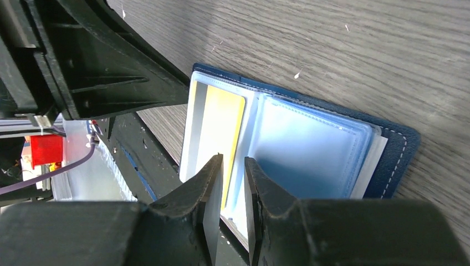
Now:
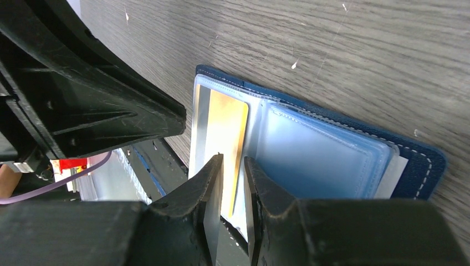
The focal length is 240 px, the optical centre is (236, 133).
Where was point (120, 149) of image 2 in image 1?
[106, 144]
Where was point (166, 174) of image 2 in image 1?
[156, 173]
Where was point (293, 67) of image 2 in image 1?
[296, 77]
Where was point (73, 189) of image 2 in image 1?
[43, 187]
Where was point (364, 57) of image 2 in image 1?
[362, 73]
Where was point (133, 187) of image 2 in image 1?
[116, 186]
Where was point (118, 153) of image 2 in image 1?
[102, 151]
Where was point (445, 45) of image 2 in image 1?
[431, 68]
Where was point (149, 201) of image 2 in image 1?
[135, 200]
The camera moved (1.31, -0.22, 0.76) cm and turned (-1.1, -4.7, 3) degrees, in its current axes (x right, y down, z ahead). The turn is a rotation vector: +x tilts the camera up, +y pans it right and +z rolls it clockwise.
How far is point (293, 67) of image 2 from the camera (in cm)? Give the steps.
Same point in image 1: (296, 77)
Lens distortion: small
Without the rotation = (296, 77) rotated by (1.1, 4.7, -3) degrees = (314, 67)
Parallax in x = 314 − 293 = 21 px
Pixels from centre = 314 − 236 = 78 px
Depth = (focal length × move right − pixels from centre × move ahead) ÷ parallax = (240 × 1.31 − 78 × 0.76) ÷ 21 = (314.4 − 59.28) ÷ 21 = 255.12 ÷ 21 = 12.1 cm
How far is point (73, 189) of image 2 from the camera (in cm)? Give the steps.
Same point in image 1: (43, 187)
Lens distortion: small
Without the rotation = (43, 187) rotated by (1.1, 4.7, -3) degrees = (77, 188)
Parallax in x = 77 − 73 = 4 px, too small to triangulate
Estimated depth ≈ 125.9 cm
